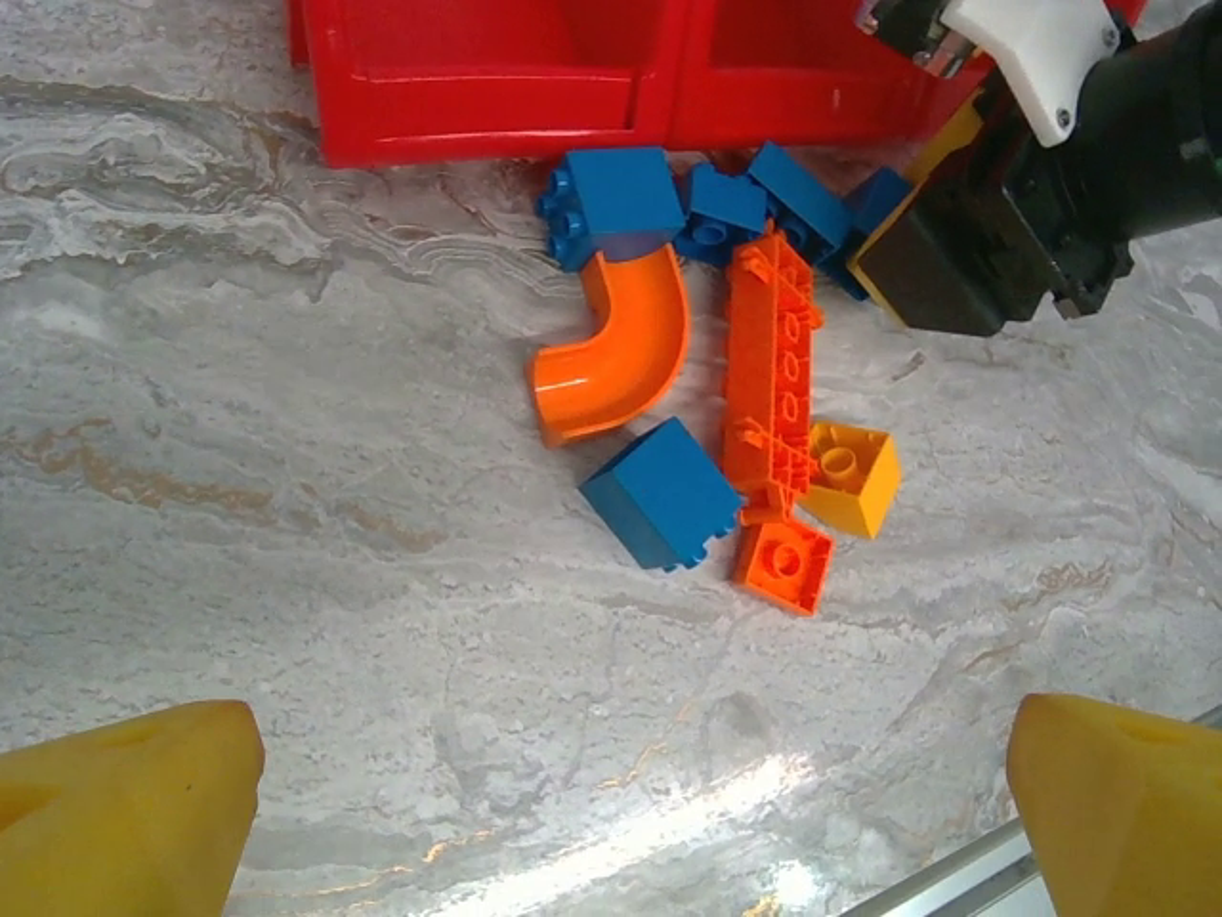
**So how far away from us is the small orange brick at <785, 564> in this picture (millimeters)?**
284mm

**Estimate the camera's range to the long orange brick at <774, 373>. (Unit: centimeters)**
26.7cm

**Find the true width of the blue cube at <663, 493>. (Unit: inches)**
1.7in

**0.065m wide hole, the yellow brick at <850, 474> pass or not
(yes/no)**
yes

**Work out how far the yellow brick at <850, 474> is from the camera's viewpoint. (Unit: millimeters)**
282mm

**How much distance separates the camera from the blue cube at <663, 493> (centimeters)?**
24.5cm

